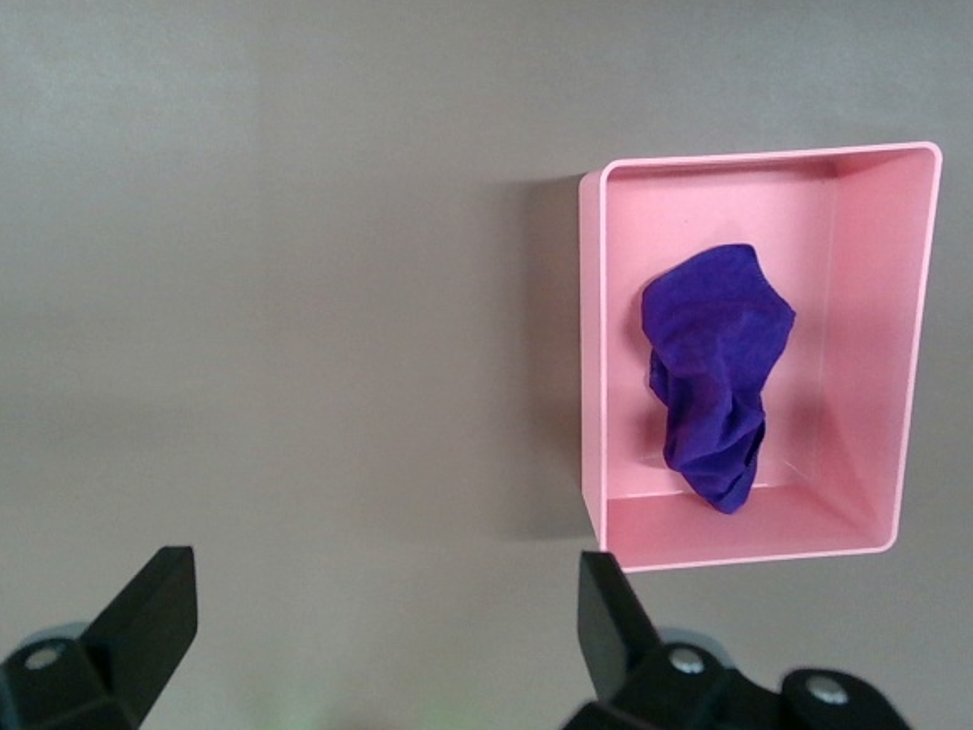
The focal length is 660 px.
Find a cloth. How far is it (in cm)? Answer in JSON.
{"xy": [714, 378], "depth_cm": 52.3}
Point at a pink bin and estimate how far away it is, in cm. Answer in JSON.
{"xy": [592, 361], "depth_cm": 52.0}
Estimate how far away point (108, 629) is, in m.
0.115
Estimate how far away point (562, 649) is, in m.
0.646
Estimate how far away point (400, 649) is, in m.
0.640
